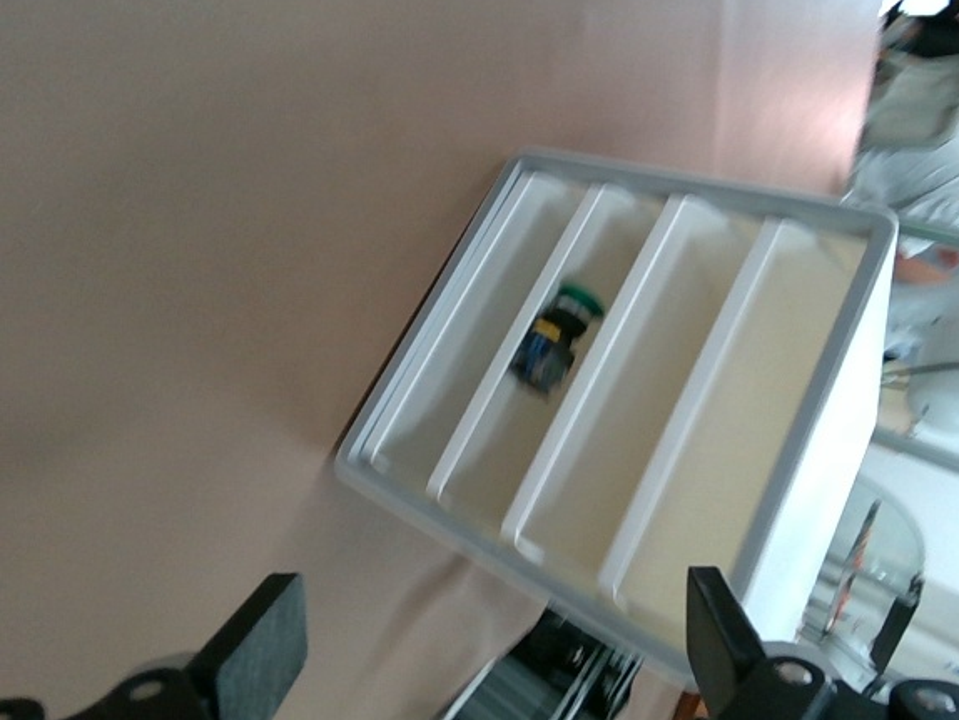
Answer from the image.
Across and up/down, how far is the green-capped button at (552, 338) from where the TCP is pointing? No need to be exact. Say it as you would aloud.
Answer: Two centimetres right / four centimetres up.
How far ahead of the fingertips, in the direction they point, is the green-capped button at (552, 338)? No need to be exact. Say it as you would aloud.
Answer: Twenty-nine centimetres.
